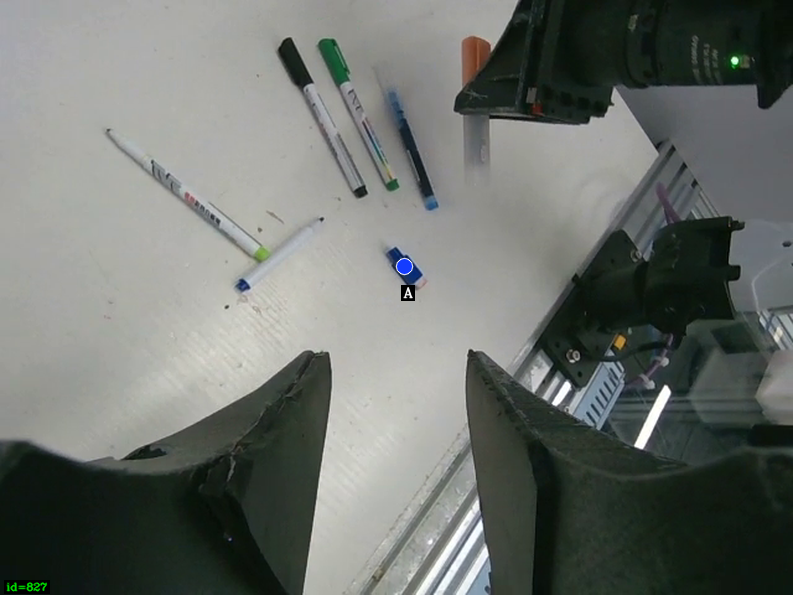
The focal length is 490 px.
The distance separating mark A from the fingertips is 258 millimeters.
